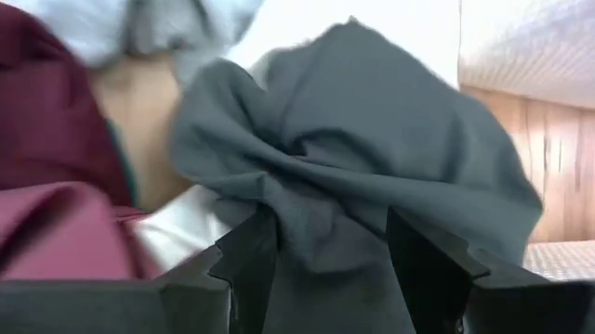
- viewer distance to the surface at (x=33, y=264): 93 millimetres
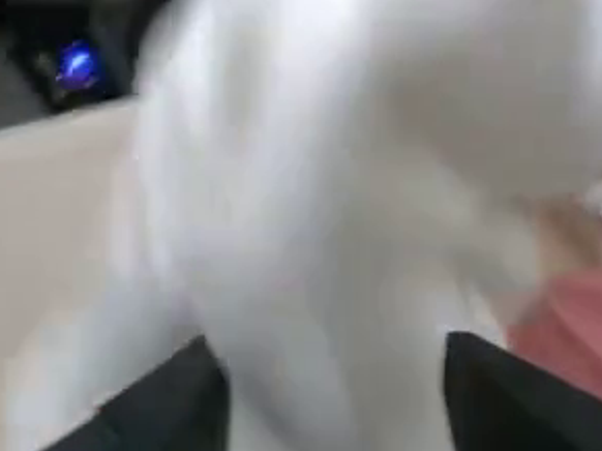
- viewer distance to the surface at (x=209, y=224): 109 millimetres
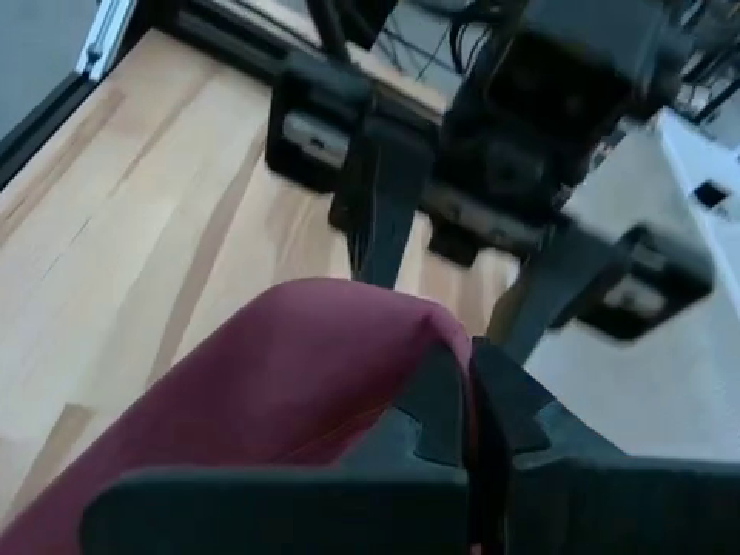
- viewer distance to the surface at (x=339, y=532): 36 millimetres
